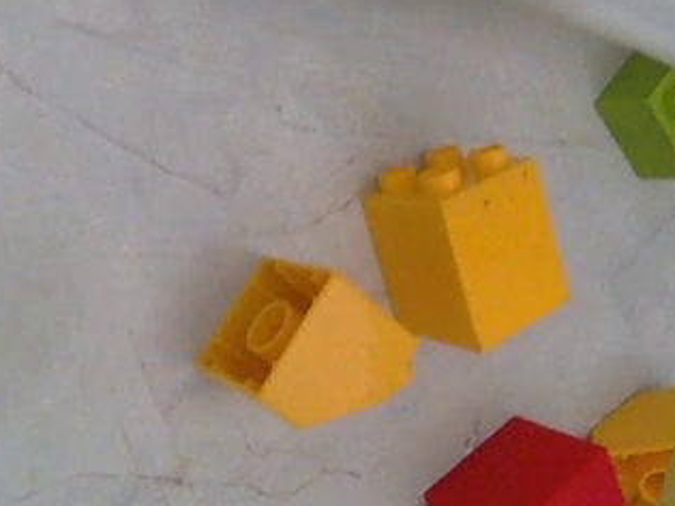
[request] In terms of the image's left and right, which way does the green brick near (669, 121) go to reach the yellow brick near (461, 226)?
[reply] Left.
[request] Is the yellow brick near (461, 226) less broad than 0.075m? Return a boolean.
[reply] True
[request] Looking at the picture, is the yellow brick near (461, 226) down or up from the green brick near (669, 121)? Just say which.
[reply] Down.
